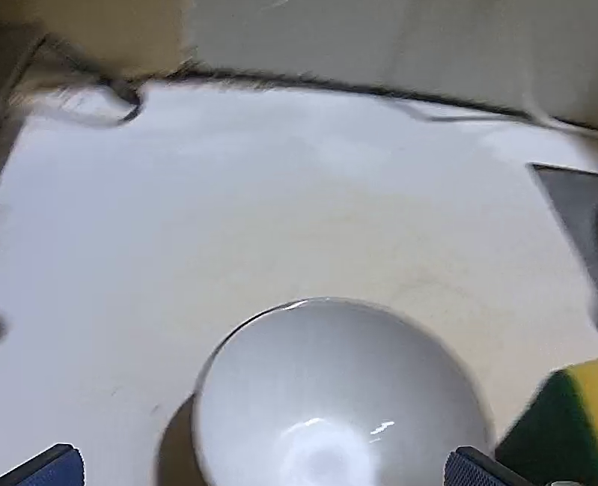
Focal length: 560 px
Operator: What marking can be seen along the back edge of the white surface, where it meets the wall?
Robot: A dark, uneven line runs along the back edge.
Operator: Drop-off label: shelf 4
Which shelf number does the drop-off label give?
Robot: Shelf 4
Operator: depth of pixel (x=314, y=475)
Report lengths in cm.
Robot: It's roughly 23.3 centimeters from the lens.
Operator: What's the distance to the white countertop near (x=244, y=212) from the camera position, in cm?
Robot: 35.0 centimeters.
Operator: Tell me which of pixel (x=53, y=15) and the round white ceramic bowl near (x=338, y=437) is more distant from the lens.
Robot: Probably pixel (x=53, y=15).
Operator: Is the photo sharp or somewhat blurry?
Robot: Somewhat blurry
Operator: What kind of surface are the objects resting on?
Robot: A flat white surface
